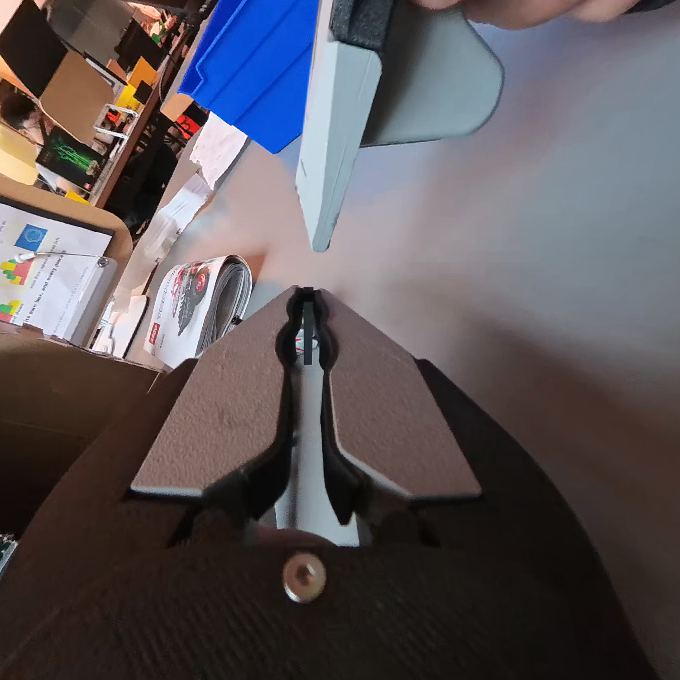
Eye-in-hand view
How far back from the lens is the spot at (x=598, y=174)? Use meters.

0.143 meters

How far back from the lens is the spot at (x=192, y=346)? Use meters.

0.271 meters

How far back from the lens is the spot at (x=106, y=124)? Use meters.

1.630 meters

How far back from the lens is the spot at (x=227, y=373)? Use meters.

0.089 meters

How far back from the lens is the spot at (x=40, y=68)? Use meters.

1.355 meters

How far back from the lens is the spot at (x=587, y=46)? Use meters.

0.166 meters

